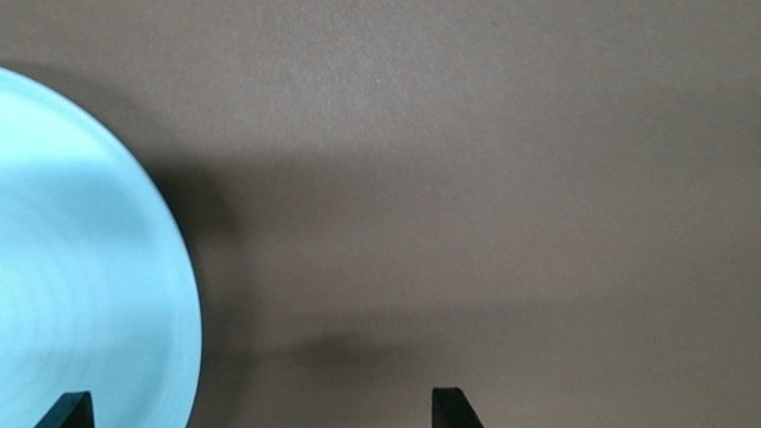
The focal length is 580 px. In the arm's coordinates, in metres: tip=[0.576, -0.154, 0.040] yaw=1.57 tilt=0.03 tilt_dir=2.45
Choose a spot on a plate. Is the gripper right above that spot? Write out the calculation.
Plate: pixel (9, 270)
Spot straight below the gripper: (268, 343)
Gap right in the picture ≈ -0.091 m
Gap up in the picture ≈ 0.030 m
Picture right, in the arm's axes = (cos(yaw), sin(yaw)) = (cos(1.57), sin(1.57)) = (0.001, 1.000)
Picture up, in the arm's axes = (-sin(yaw), cos(yaw)) = (-1.000, 0.001)
Move = gap right * picture right + gap up * picture up = -0.091 * (0.001, 1.000) + 0.030 * (-1.000, 0.001) = (-0.030, -0.091) m
Goal = tip + move = (0.576, -0.154) + (-0.030, -0.091) = (0.546, -0.245) m
Length of the move = sqrt((-0.030)^2 + (-0.091)^2) = 0.096 m
Lined up (within 0.02 m)? 0.096 >= 0.02, so no
